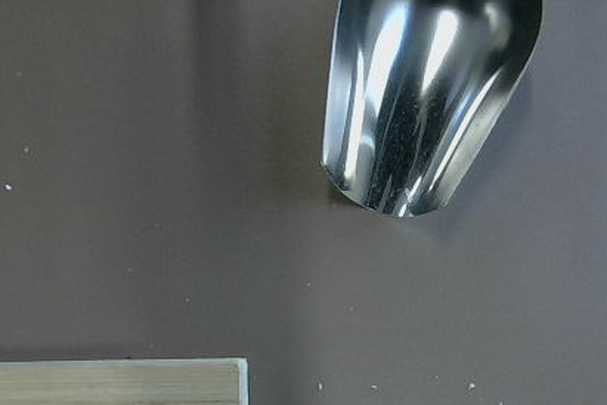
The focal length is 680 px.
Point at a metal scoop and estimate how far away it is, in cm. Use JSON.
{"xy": [430, 61], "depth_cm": 33.9}
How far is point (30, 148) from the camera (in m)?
0.381
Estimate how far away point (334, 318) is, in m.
0.368
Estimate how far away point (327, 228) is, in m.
0.368
